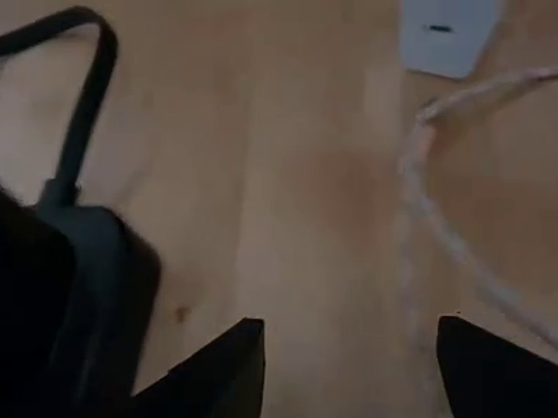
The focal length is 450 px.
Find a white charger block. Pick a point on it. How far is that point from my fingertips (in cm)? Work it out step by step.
Where the fingertips would meet: at (348, 335), depth ≈ 11.0 cm
White charger block: at (448, 27), depth ≈ 18.0 cm
Ahead = object depth - fingertip depth = 18.0 - 11.0 = 7.0 cm
Right of the fingertips ≈ 4.7 cm
Down from the fingertips ≈ -11.1 cm
Total distance = √(ahead² + right² + down²) = √(7.0² + 4.7² + (-11.1)²) = 13.9 cm
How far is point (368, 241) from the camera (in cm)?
13.9
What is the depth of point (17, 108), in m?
0.20
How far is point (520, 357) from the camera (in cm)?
8.0
